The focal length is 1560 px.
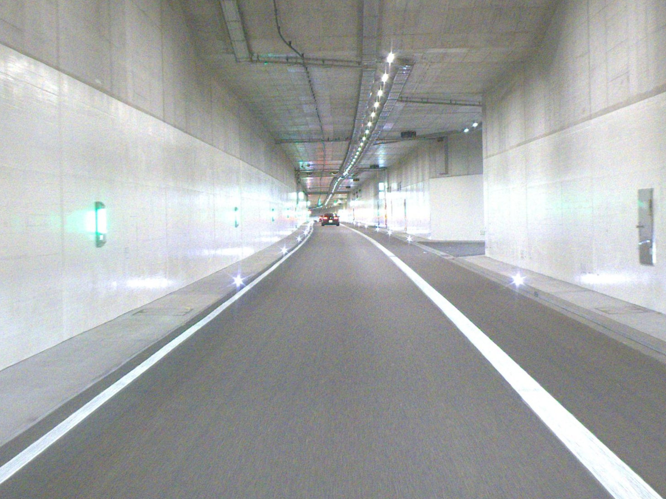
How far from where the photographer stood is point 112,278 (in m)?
19.8

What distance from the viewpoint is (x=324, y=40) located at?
110 feet

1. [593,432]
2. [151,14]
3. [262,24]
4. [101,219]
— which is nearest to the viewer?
[593,432]

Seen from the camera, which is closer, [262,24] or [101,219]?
[101,219]

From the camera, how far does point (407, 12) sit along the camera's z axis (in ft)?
104

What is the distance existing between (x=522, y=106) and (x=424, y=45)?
24.3ft

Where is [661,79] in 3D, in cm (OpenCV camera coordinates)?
(468, -240, 2210)

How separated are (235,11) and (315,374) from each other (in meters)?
18.1

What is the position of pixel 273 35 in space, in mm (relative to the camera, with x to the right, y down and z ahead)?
(-1255, -4506, 33017)

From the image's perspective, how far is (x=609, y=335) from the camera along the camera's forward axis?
18.1 m

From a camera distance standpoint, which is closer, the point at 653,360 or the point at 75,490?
the point at 75,490

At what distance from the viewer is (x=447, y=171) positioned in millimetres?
76471

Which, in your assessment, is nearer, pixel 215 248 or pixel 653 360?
pixel 653 360

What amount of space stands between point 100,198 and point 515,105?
24.9m

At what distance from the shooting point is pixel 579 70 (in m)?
30.1

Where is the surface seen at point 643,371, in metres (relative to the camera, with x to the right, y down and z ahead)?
(2.82, 1.10, 14.15)

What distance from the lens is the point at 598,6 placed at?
27406 mm

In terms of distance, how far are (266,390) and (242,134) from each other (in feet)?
99.8

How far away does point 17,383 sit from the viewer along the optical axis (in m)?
13.5

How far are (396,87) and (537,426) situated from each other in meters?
35.5

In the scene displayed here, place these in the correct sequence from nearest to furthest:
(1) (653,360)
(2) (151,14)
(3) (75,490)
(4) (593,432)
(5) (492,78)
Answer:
(3) (75,490)
(4) (593,432)
(1) (653,360)
(2) (151,14)
(5) (492,78)

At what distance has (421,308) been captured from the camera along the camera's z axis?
23.1 m

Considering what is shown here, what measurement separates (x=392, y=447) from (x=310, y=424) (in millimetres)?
1159
